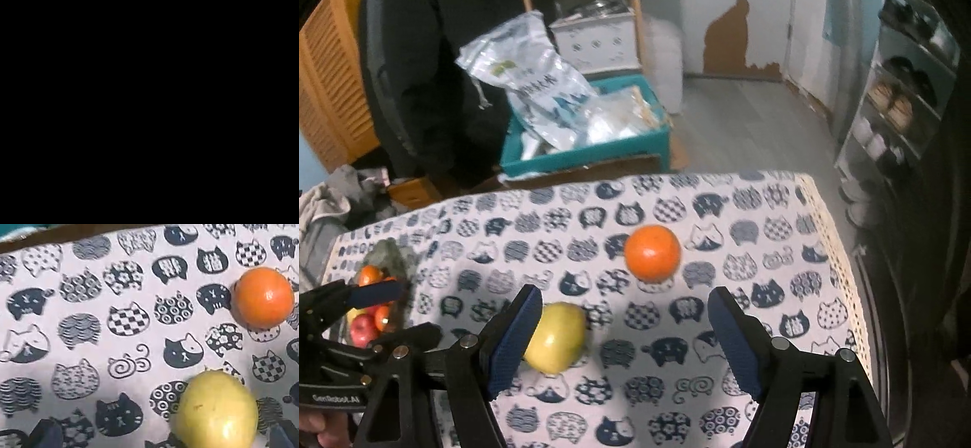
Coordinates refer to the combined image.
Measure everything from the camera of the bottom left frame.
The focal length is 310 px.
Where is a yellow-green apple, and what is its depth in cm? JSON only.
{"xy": [216, 426], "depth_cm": 21.3}
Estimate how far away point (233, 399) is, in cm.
22.1
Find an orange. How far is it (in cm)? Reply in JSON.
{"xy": [265, 297], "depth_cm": 28.7}
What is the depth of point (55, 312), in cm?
28.3
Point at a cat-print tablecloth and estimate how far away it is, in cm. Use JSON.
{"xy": [86, 322], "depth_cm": 28.7}
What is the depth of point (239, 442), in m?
0.214
